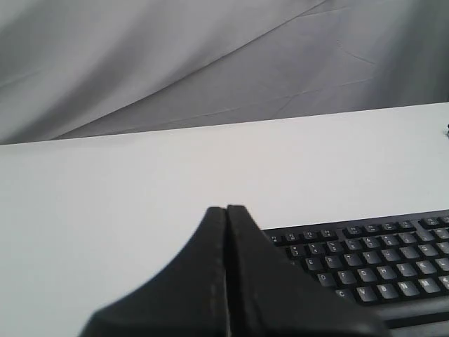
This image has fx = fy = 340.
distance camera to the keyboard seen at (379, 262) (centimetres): 33
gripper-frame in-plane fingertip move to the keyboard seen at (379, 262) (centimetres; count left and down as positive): -15, 14
